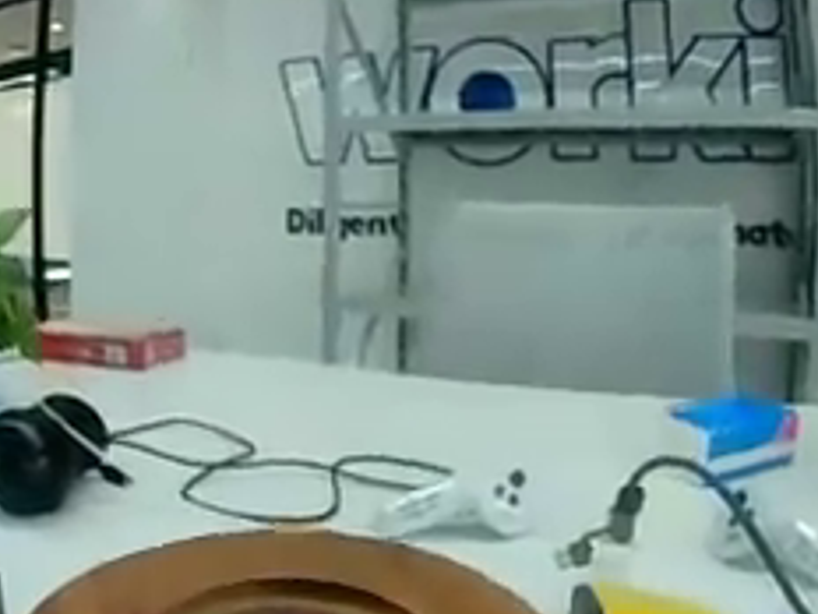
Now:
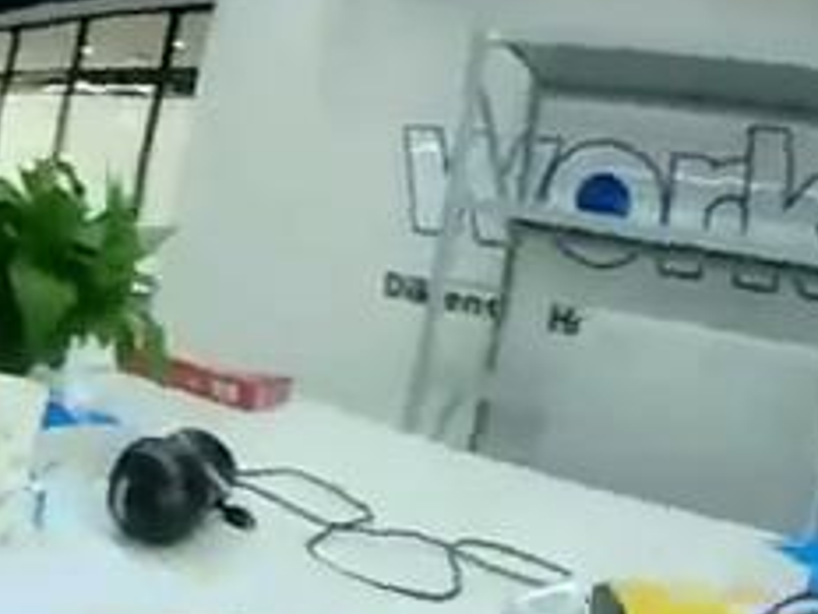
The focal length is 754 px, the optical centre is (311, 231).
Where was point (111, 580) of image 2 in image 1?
out of view
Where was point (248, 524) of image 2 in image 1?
[123, 479]
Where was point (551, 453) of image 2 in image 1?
[457, 358]
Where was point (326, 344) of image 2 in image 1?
[236, 290]
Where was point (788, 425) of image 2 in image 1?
[689, 289]
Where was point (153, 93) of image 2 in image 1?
[35, 81]
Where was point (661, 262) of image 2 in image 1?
[554, 149]
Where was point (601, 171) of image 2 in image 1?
[480, 69]
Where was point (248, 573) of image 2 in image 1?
[127, 528]
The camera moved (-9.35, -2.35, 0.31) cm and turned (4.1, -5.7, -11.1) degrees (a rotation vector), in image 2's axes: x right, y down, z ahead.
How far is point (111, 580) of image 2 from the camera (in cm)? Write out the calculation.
Same point in image 1: out of view, so can't triangulate
Depth ~ 48.7 cm
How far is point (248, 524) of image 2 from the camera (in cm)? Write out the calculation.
Same point in image 1: (123, 479)
Lens distortion: too large to triangulate
Depth ~ 64.0 cm
